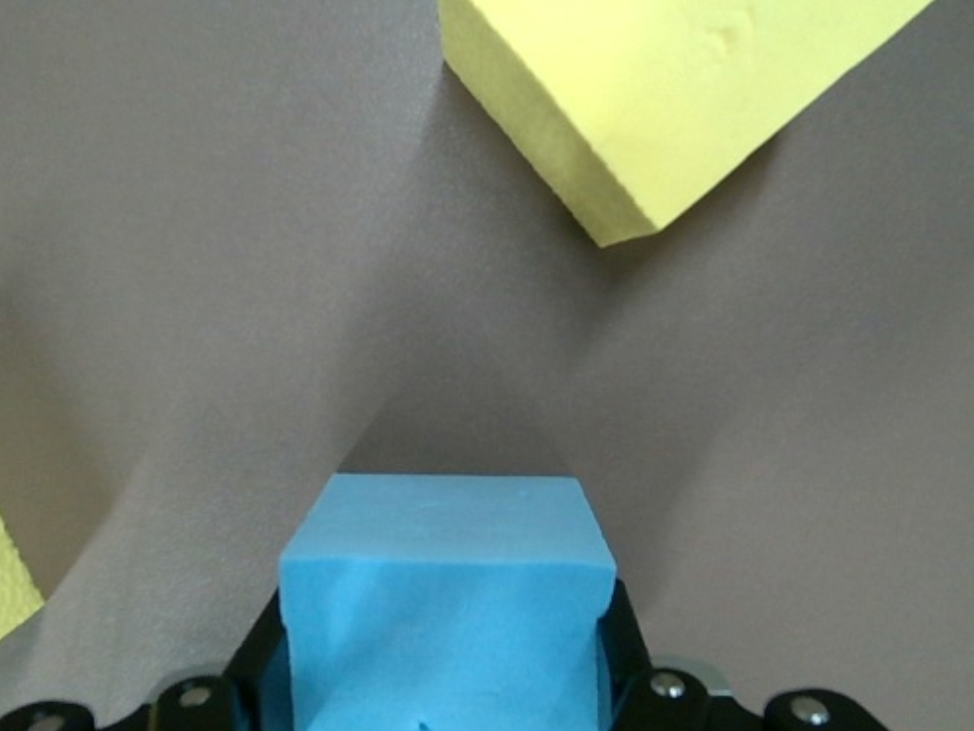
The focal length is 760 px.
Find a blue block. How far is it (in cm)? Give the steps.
Pixel: (445, 598)
Endpoints: (291, 639), (594, 639)
Size in the image = 594 - 291 = 303 px
Real size ≈ 5.3 cm
Distance = focal length · real size / size in the image = 760 · 5.3 / 303 = 13.3 cm
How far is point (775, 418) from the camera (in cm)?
19.0
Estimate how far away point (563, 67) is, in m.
0.123
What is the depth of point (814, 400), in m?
0.190
